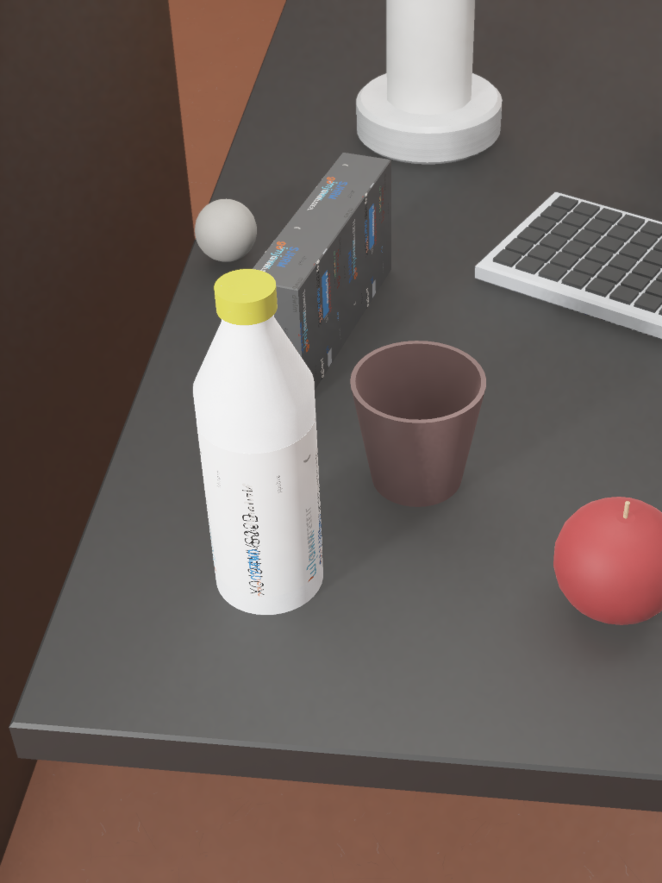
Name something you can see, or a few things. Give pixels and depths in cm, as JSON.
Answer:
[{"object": "ball", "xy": [226, 230], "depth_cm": 100.2}, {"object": "box", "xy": [333, 258], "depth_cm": 88.3}]

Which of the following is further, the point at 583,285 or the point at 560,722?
the point at 583,285

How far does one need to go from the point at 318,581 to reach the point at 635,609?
0.582 feet

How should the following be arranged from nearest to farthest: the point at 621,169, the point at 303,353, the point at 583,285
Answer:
the point at 303,353 → the point at 583,285 → the point at 621,169

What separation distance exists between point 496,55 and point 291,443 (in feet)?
2.51

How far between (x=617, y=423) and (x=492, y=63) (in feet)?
1.84

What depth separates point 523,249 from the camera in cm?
100.4

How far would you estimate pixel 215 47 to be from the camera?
10.917 ft

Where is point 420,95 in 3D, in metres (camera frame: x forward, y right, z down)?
(1.132, 0.076, -0.295)

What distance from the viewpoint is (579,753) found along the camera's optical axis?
66.9 centimetres

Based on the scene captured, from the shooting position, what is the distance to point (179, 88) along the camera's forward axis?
315.3 centimetres

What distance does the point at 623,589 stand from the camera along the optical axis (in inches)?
27.34

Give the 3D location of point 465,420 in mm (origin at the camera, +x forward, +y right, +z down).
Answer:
(769, 78, -12)

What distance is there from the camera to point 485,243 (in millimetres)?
1044

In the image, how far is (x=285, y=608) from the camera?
0.75 m

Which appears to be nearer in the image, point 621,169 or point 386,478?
point 386,478

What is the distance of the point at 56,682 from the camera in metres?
0.71

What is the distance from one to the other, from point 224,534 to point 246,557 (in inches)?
0.69
